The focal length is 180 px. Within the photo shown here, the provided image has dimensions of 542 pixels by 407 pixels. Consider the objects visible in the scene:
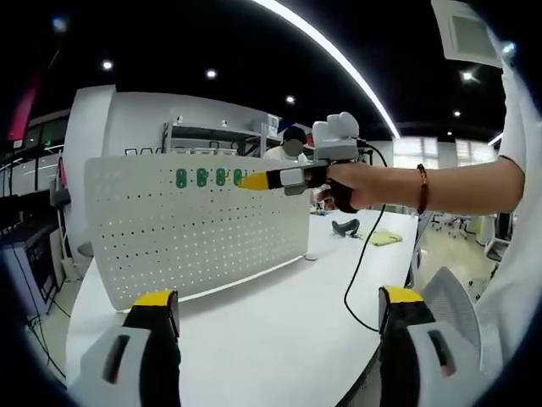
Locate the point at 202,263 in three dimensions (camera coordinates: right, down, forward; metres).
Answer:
(-0.190, 0.145, 0.426)

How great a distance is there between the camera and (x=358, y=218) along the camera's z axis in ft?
4.687

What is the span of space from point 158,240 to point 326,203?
1.208 feet

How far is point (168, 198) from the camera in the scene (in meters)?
0.351

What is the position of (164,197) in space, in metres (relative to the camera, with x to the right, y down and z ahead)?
(-0.247, -0.024, 0.345)

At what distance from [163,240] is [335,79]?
3.592m

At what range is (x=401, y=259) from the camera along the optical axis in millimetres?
597

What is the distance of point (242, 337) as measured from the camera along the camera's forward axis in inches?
11.51

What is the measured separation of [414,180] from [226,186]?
0.410 meters

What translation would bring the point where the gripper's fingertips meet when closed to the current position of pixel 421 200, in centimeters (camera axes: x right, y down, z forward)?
(19.3, -6.0, 5.3)

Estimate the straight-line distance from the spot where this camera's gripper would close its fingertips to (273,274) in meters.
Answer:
0.479

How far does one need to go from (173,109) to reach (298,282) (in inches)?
92.04

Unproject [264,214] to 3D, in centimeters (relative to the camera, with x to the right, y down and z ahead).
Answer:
(-3.3, 2.2, 54.9)

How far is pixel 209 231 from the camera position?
1.416 ft

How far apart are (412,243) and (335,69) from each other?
9.744 feet

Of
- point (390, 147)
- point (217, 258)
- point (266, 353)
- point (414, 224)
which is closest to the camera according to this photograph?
point (266, 353)

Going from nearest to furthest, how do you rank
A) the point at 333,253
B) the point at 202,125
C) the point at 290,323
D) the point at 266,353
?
the point at 266,353 < the point at 290,323 < the point at 333,253 < the point at 202,125

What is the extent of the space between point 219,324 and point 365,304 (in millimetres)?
362

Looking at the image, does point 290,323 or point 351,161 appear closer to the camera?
point 351,161

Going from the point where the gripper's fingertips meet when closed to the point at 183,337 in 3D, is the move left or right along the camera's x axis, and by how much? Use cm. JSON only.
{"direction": "left", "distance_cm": 18.9}

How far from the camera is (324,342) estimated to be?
274 mm

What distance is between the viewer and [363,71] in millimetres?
2178

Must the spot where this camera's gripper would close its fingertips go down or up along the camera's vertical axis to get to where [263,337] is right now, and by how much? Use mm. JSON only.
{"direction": "down", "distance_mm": 213}

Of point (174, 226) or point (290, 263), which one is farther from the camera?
point (290, 263)

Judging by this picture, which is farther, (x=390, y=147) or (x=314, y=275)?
(x=390, y=147)

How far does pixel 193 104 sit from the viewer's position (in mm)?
2421

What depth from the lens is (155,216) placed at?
333 mm
